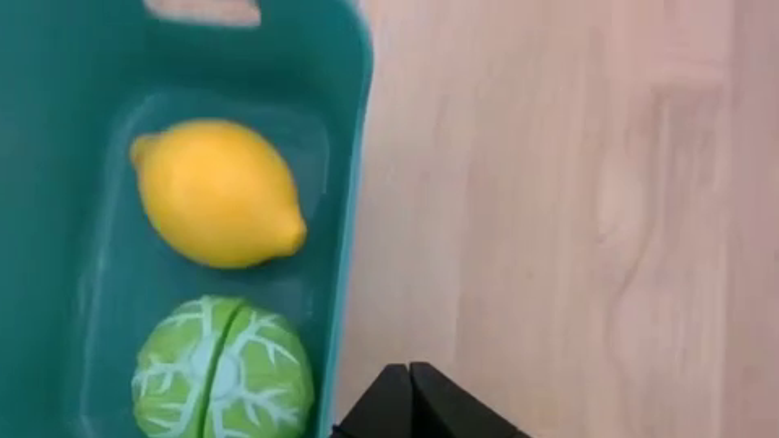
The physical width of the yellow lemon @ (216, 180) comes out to 4.4 cm.
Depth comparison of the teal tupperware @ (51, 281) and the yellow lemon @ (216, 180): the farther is the teal tupperware.
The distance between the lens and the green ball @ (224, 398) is 14.0 cm.
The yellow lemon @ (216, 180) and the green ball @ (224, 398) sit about 6.1 cm from each other.
